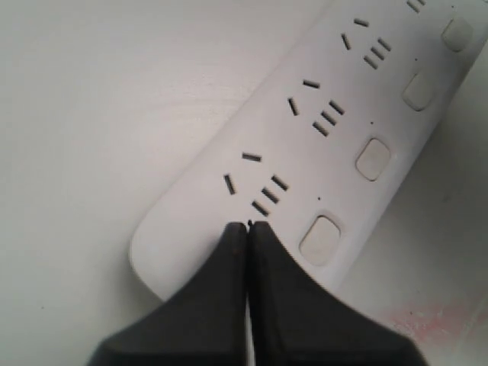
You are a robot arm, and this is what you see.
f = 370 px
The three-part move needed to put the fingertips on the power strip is 2 cm left, 0 cm up and 1 cm forward.
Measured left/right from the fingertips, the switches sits 3 cm right.
